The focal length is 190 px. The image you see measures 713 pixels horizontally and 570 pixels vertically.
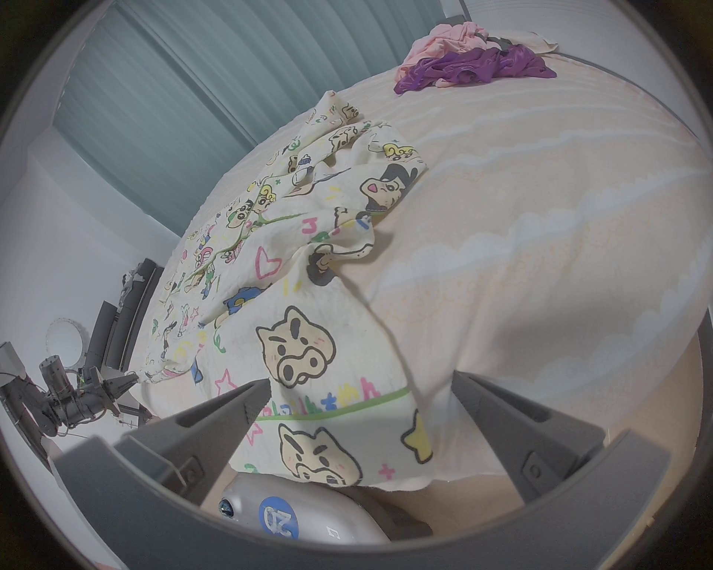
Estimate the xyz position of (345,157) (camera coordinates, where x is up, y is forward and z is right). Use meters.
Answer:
(0.151, 0.201, -0.012)

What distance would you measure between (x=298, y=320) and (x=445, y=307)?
2.83 inches

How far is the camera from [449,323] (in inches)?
3.13

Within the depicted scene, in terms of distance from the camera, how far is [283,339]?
96mm

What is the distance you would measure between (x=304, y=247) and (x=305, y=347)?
0.057m

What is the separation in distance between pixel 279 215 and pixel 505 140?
0.201 meters

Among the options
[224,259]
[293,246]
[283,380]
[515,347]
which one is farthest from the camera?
[224,259]

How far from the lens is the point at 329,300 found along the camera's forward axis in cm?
9.2

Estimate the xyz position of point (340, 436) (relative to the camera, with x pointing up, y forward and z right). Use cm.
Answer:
(-6.3, 6.7, -0.6)

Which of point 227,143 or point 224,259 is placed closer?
point 224,259

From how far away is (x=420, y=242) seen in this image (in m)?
0.106

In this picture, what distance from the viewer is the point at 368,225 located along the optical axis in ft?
0.372

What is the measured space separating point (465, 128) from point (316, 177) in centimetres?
16.5

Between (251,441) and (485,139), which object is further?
(485,139)

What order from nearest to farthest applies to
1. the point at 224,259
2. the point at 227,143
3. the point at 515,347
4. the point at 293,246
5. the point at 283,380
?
the point at 515,347 < the point at 283,380 < the point at 293,246 < the point at 224,259 < the point at 227,143

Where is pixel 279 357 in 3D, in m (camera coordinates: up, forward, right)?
(-0.038, 0.093, -0.040)

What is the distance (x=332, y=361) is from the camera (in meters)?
0.084

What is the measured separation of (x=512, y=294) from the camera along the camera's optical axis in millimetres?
71

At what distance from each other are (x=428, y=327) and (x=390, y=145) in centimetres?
18.4

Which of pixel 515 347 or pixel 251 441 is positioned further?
pixel 251 441

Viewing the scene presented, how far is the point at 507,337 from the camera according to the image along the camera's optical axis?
6.5cm

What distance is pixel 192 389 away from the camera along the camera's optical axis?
0.449ft

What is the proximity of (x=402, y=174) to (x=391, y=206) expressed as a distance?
31 millimetres
